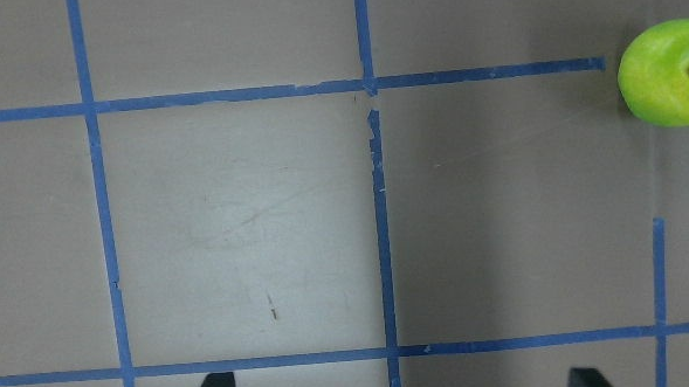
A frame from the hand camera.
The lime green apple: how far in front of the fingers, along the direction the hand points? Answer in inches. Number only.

10

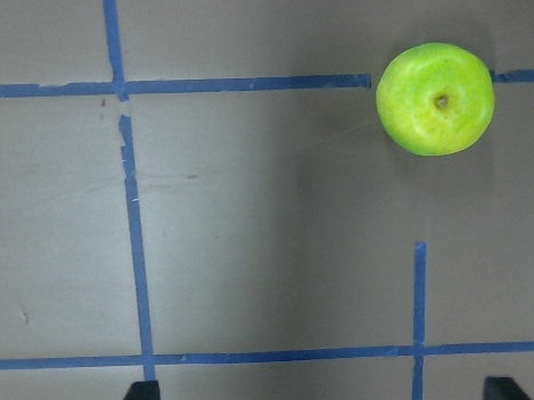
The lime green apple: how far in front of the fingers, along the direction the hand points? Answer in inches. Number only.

8

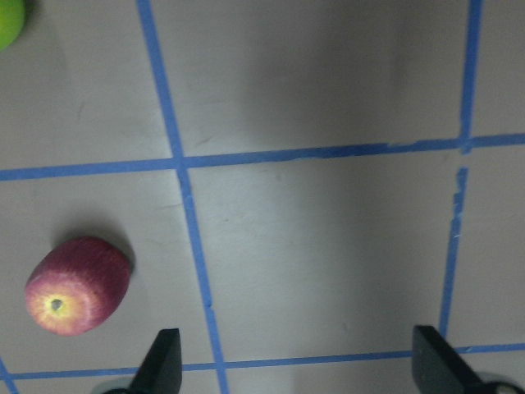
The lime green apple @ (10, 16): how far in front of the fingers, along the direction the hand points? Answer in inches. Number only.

4

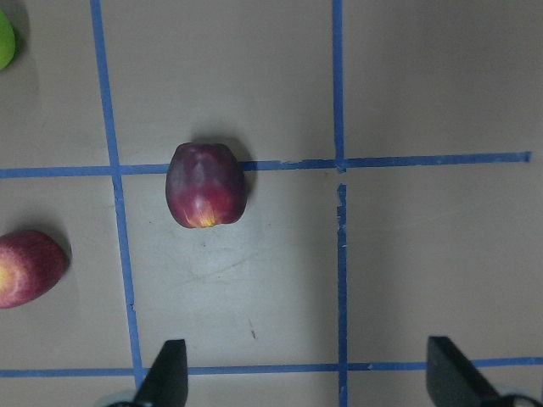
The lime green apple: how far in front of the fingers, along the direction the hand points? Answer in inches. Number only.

9

